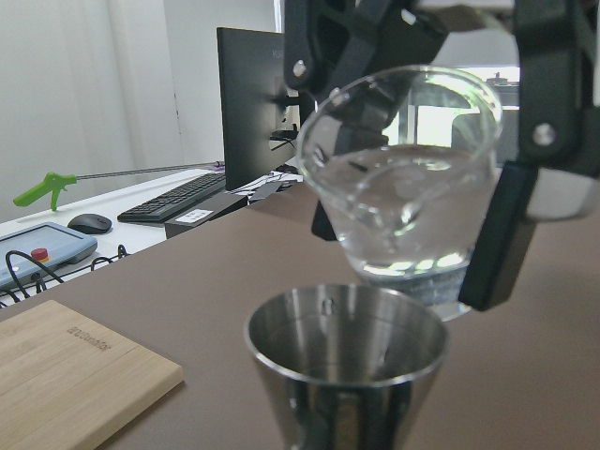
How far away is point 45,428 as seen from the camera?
0.35 m

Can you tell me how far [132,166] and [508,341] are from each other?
2.47 meters

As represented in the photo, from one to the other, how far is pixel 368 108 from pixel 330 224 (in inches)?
2.20

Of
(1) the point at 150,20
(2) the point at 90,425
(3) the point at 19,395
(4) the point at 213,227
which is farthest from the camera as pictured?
(1) the point at 150,20

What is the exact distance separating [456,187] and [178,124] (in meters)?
2.31

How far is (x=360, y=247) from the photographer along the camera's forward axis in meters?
0.18

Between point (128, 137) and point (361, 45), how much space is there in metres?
2.59

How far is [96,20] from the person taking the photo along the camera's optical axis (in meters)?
2.24

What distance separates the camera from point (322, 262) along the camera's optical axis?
0.66m

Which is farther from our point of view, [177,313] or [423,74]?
[177,313]

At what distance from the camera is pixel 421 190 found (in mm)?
150

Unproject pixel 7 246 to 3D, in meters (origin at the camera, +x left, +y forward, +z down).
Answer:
(0.630, 0.936, 0.040)

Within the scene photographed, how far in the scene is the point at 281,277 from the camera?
2.026 ft

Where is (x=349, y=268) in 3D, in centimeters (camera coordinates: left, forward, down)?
(-7.1, 63.5, 6.0)

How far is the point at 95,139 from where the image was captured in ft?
8.39

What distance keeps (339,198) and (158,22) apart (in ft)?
7.62

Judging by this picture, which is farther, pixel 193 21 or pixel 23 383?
pixel 193 21

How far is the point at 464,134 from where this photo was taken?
148mm

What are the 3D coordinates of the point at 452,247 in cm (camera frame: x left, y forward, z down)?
(-5.8, 16.7, 0.8)

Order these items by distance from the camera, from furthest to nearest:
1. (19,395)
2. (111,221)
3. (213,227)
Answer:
(111,221) > (213,227) > (19,395)

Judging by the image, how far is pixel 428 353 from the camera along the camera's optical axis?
161 millimetres

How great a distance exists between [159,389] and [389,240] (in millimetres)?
320

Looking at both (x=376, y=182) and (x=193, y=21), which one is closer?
(x=376, y=182)
